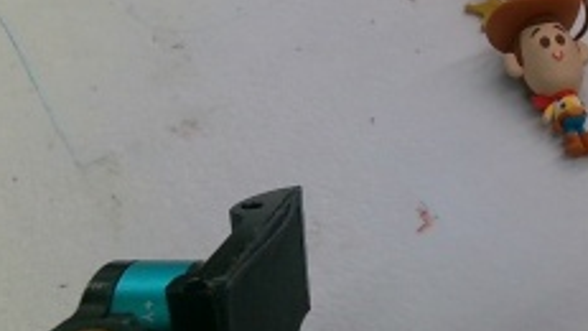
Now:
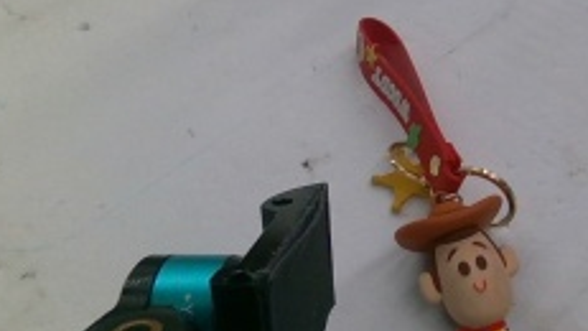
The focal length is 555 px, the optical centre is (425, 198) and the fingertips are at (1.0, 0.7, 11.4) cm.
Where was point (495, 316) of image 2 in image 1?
[568, 84]
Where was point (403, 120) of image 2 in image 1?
out of view
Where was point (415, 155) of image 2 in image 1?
out of view
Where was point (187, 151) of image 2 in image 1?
out of view
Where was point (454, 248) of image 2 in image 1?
[536, 28]
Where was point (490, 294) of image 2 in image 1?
[566, 63]
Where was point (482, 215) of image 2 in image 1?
[563, 6]
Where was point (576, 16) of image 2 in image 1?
out of view
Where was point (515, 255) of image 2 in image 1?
out of view
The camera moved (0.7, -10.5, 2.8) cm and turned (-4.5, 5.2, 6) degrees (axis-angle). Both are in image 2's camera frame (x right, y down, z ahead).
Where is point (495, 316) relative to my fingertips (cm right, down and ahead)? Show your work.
Match in image 1: (568, 84)
Lens distortion: small
Without the rotation = (568, 84) rotated by (4.5, -5.2, -6) degrees = (503, 28)
Shift in y = 28 − 316 = -288 px
Pixels from centre = 28 − 198 = -170 px
Depth = (focal length × move down − pixels from centre × move ahead) ÷ shift = (555 × (-10.5) − (-170) × 2.8) ÷ (-288) = (-5827.5 − (-476)) ÷ (-288) = -5351.5 ÷ (-288) = 18.6 cm
Right of the camera = (x − centre x) × depth ÷ focal length = (495 − 425) × 18.6 ÷ 555 = 2.3 cm
Down from the camera = (y − centre y) × depth ÷ focal length = (316 − 198) × 18.6 ÷ 555 = 4.0 cm
From the fingertips = (right, down, depth) − fingertips = (2.3, 4.0, 18.6) − (1.0, 0.7, 11.4) = (1.3, 3.3, 7.2) cm
If I closed now, would that point be between the fingertips? no
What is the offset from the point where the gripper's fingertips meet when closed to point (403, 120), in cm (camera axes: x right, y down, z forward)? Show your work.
Match in image 1: out of view, so can't triangulate
Depth ≈ 23.5 cm
Right of the camera = (x − centre x) × depth ÷ focal length = (403 − 425) × 23.5 ÷ 555 = -0.9 cm
Down from the camera = (y − centre y) × depth ÷ focal length = (120 − 198) × 23.5 ÷ 555 = -3.3 cm
From the fingertips = (right, down, depth) − fingertips = (-0.9, -3.3, 23.5) − (1.0, 0.7, 11.4) = (-1.9, -4.0, 12.1) cm
If I closed now, would that point be between the fingertips? no
